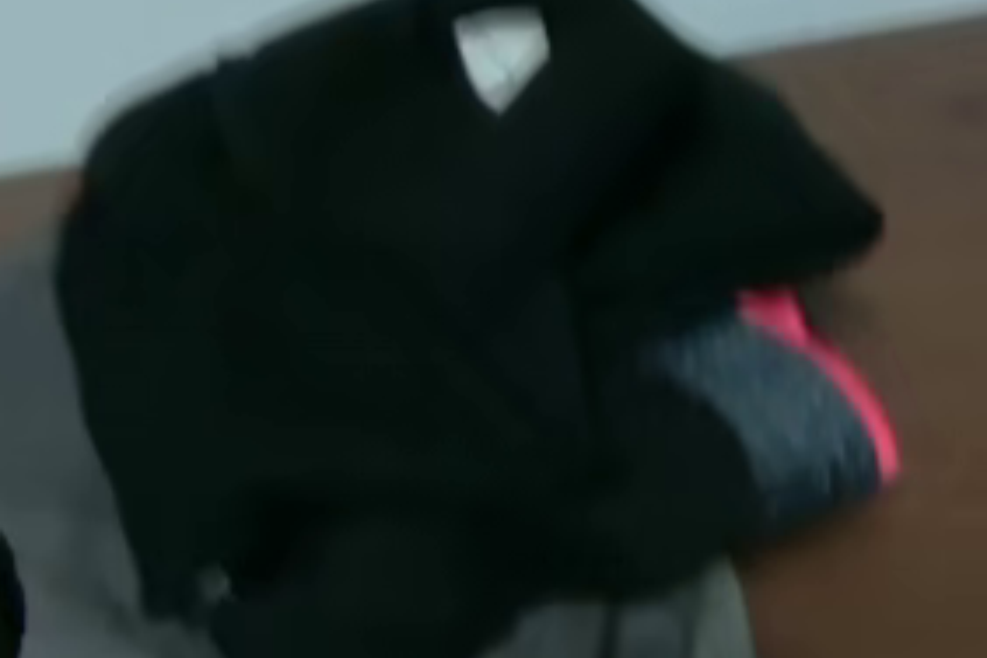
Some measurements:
teleop here, will the smaller black garment at pixel (386, 264) fit between the pads at 100 millimetres open? Answer yes or no. no
